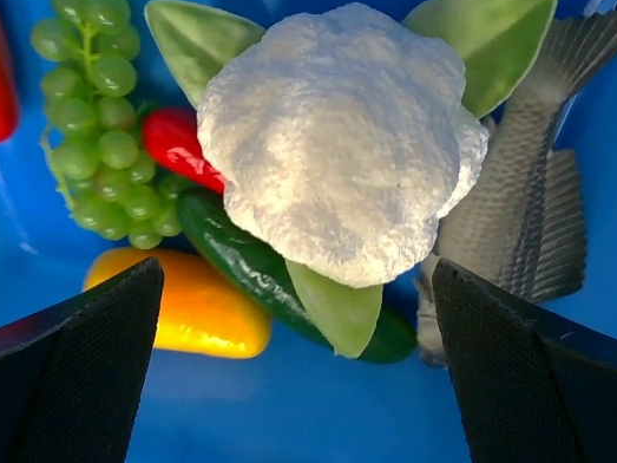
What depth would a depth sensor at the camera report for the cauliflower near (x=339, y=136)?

Roughly 15 cm

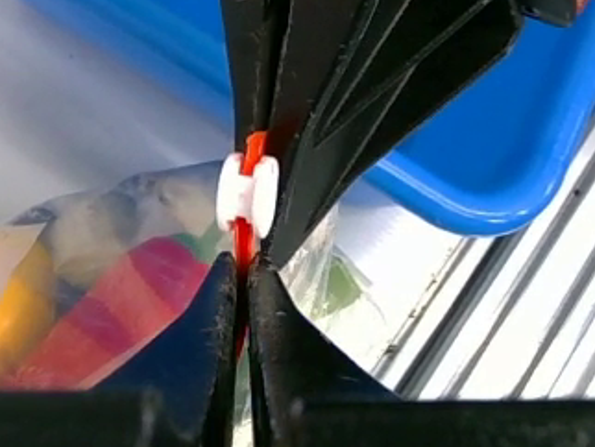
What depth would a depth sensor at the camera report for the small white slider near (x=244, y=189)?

Roughly 14 cm

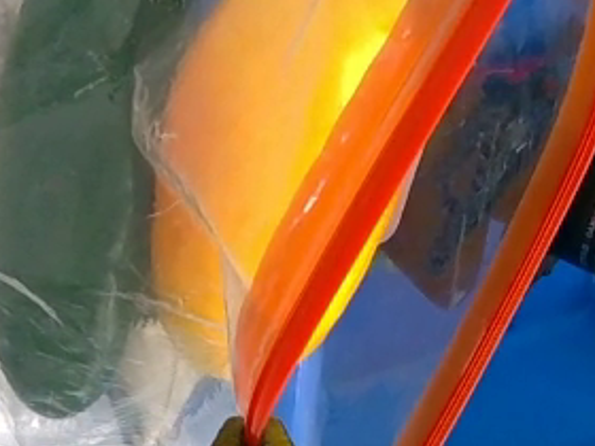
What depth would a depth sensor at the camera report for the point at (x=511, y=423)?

Roughly 42 cm

